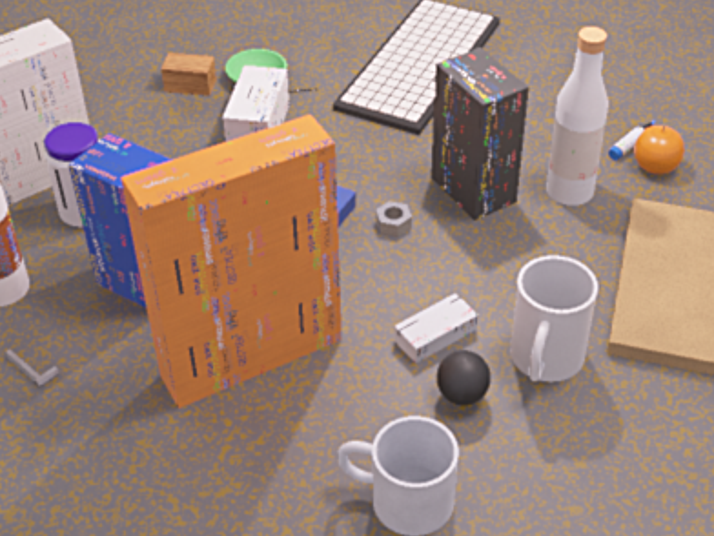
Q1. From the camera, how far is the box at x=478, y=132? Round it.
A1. 4 ft

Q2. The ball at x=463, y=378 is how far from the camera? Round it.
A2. 4 ft

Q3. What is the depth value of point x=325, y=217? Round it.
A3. 4 ft

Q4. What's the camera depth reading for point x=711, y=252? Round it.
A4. 4 ft

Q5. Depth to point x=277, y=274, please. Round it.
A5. 4 ft

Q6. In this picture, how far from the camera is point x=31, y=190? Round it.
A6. 5 ft

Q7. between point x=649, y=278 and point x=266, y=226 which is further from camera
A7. Point x=649, y=278

